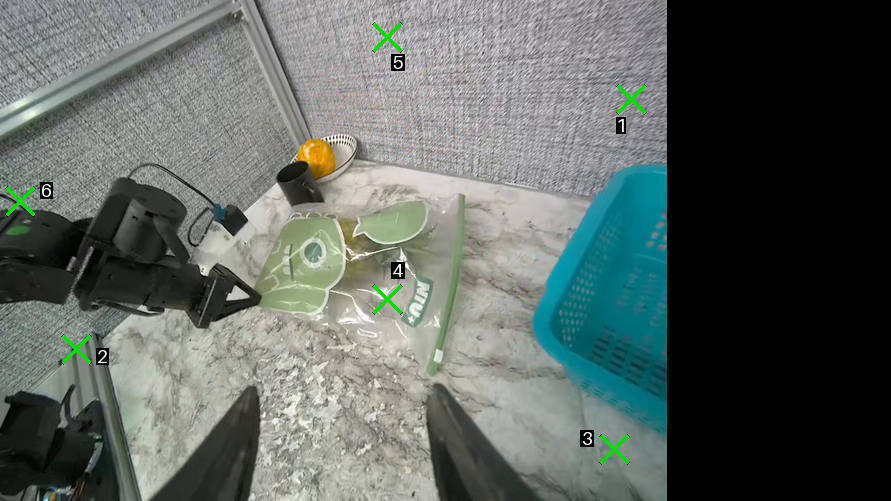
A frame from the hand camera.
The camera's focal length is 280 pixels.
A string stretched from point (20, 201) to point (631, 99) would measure 1031 mm.
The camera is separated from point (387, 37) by 529 mm.
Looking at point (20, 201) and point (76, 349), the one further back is point (76, 349).
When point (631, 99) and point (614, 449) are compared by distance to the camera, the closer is point (614, 449).
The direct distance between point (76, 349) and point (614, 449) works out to 948 mm.
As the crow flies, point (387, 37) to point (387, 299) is 468 mm.
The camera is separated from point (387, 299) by 406 mm.
